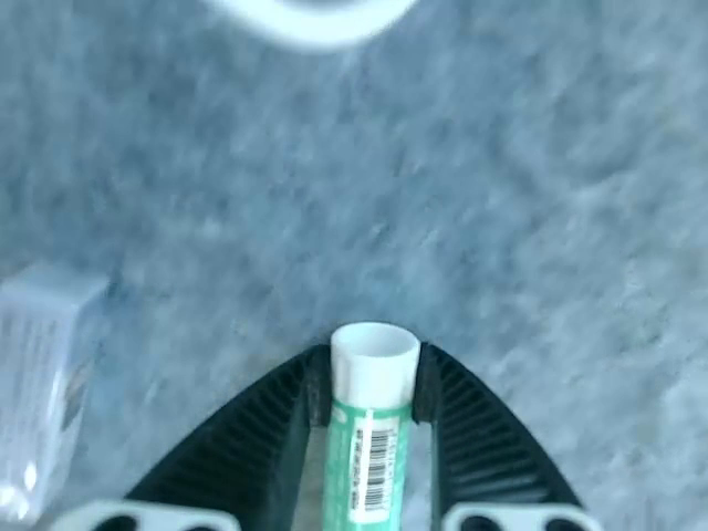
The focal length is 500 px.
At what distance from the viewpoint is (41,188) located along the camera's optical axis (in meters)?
0.105

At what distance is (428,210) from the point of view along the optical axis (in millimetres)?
110

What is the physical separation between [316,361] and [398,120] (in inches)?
2.16

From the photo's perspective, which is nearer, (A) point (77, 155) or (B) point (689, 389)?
(A) point (77, 155)

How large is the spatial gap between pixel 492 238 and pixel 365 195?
0.030 metres

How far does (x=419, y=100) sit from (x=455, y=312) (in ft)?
0.159

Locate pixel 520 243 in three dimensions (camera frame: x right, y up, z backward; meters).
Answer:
(0.035, 0.005, -0.113)

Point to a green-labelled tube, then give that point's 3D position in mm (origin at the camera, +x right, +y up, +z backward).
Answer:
(370, 453), at (1, -40, -108)

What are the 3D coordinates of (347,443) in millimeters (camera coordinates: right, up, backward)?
(-4, -39, -109)

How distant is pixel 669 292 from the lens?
11.8 centimetres

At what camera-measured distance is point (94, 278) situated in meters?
0.110

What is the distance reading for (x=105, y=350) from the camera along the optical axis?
117 mm

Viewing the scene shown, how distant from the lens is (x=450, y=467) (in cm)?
8.7

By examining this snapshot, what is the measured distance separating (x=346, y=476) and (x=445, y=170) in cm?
7.0

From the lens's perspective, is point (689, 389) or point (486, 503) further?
point (689, 389)

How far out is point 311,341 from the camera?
4.66 inches

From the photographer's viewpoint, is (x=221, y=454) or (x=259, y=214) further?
(x=259, y=214)

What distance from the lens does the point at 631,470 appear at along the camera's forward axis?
0.133 metres
